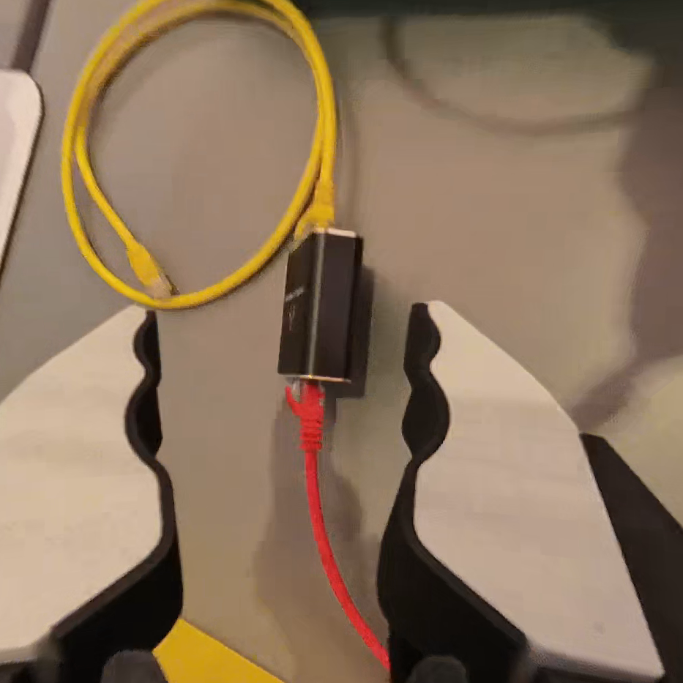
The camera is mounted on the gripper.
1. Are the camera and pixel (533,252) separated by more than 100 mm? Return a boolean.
True
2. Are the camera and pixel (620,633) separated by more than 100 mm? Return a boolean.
False
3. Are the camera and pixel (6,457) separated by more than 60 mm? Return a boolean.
True
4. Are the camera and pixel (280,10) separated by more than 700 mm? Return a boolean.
False
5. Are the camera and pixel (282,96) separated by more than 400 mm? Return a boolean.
False
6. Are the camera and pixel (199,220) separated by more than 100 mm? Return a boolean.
True
